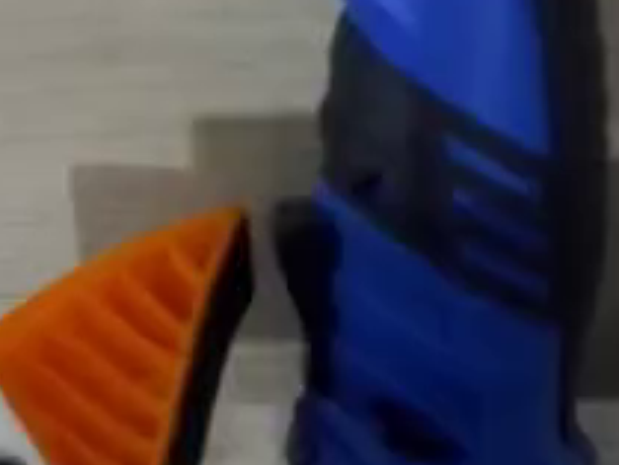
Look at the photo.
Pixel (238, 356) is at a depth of 0.232 m.
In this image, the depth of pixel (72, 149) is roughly 0.216 m.
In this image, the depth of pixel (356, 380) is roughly 0.188 m.
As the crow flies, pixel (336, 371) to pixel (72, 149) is 0.069 m.
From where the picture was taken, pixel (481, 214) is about 0.171 m away.
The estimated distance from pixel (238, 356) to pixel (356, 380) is 0.050 m.
